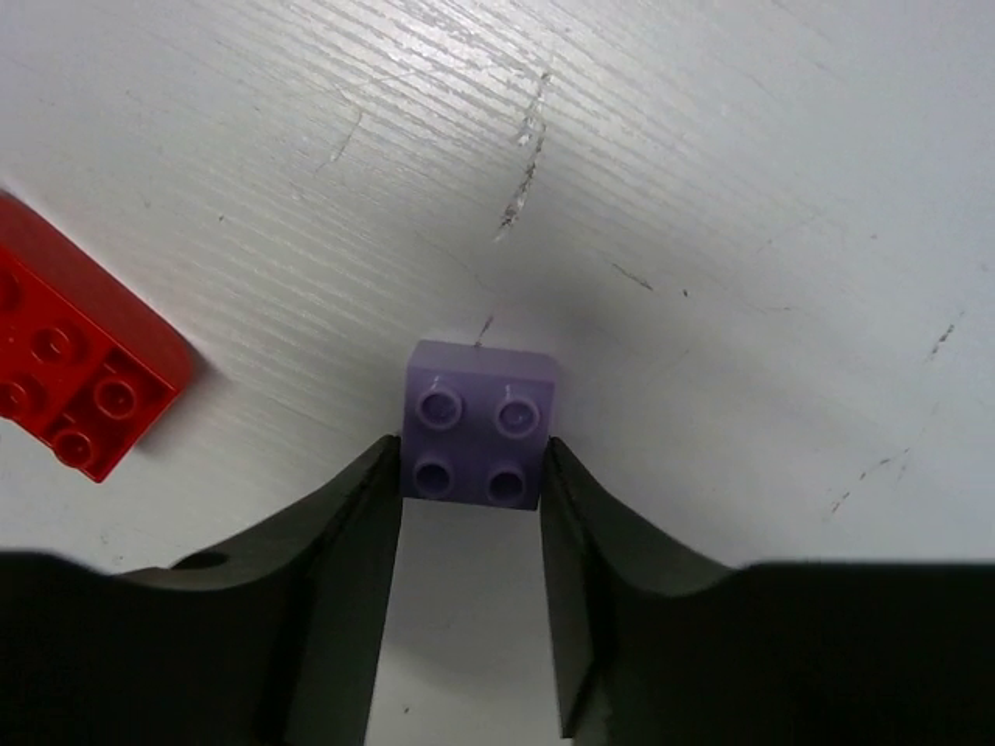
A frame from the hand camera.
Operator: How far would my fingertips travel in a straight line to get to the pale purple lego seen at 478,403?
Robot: 1.0 in
